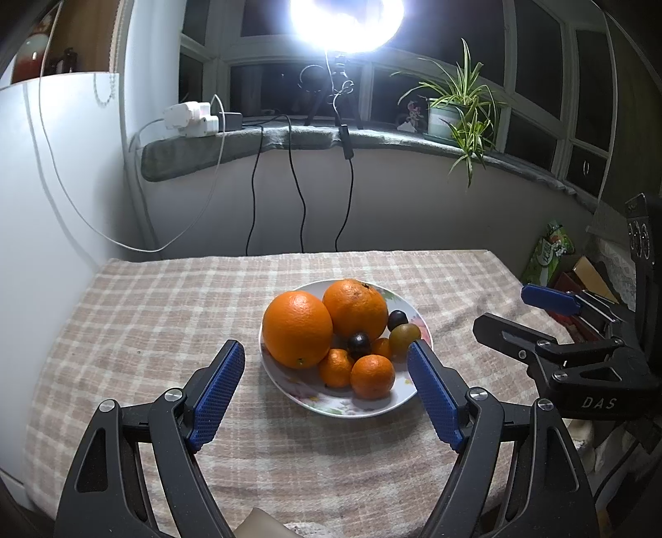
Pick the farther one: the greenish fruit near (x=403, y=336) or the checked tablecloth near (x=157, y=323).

The checked tablecloth

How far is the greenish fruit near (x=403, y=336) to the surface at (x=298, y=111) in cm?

118.2 cm

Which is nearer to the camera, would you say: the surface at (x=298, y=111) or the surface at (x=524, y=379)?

The surface at (x=524, y=379)

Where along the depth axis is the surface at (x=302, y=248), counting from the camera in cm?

56.7 cm

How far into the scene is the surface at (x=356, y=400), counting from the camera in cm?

20.1 cm

